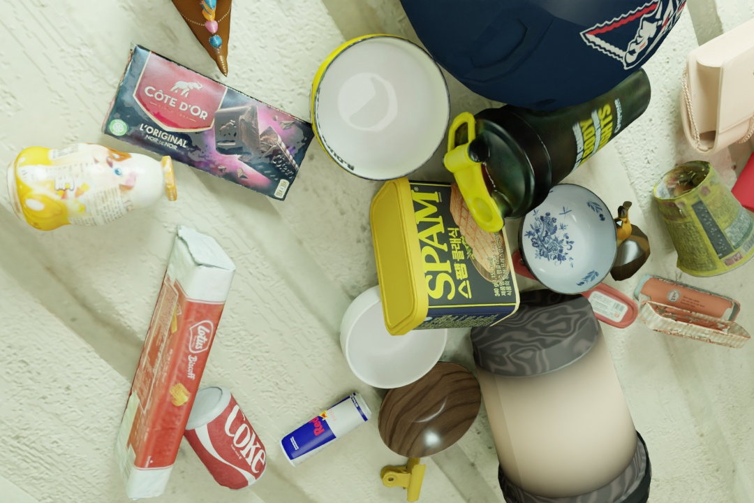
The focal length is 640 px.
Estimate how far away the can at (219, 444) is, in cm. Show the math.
Edges: (197, 392), (255, 481)
True size ≈ 10.1 cm
Size in the image = √((255 - 197)² + (481 - 392)²) = 106 px
Distance = focal length × true size / size in the image = 640 × 10.1 / 106 = 61.0 cm
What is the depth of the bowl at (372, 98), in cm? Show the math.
Edges: (380, 34), (380, 180)
True size ≈ 12.4 cm
Size in the image = 180 - 34 = 146 px
Distance = focal length × true size / size in the image = 640 × 12.4 / 146 = 54.4 cm
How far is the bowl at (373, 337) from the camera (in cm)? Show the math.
Edges: (345, 311), (433, 367)
True size ≈ 10.4 cm
Size in the image = √((433 - 345)² + (367 - 311)²) = 104 px
Distance = focal length × true size / size in the image = 640 × 10.4 / 104 = 64.0 cm
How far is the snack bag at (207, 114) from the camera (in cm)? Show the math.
Edges: (118, 87), (302, 161)
True size ≈ 16.3 cm
Size in the image = √((302 - 118)² + (161 - 87)²) = 198 px
Distance = focal length × true size / size in the image = 640 × 16.3 / 198 = 52.7 cm
